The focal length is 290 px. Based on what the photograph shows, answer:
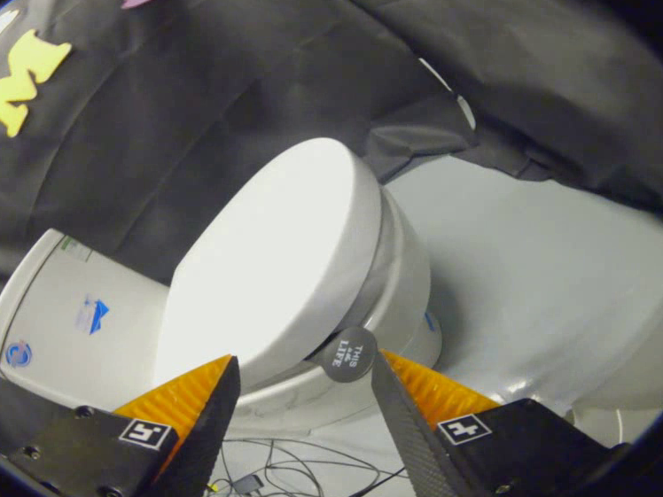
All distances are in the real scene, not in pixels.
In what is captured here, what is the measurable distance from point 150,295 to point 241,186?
573mm

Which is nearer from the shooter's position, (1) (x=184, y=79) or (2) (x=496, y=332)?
(2) (x=496, y=332)

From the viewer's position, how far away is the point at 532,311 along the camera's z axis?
40.4 cm

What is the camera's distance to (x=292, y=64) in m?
0.69

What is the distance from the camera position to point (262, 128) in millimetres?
819

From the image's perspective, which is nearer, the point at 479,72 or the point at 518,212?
the point at 479,72

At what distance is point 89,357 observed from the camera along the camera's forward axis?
29.3 centimetres

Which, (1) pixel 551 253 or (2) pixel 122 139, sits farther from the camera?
(2) pixel 122 139

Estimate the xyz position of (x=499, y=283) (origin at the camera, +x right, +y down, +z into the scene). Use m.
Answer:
(0.332, 0.079, 0.487)

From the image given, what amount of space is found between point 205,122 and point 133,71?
0.33 meters

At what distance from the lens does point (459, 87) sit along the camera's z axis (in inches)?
20.87

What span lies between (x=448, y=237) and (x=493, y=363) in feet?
1.19

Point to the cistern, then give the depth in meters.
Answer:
(74,326), 0.304 meters

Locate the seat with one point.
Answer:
(276,248)

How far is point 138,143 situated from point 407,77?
893 mm

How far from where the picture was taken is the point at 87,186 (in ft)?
2.25

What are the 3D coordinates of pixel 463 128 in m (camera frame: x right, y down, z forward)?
(0.432, -0.438, 0.768)

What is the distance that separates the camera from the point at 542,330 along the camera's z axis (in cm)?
36.7

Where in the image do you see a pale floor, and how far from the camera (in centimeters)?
[548, 277], 41.9 centimeters

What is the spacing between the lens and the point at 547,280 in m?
0.42
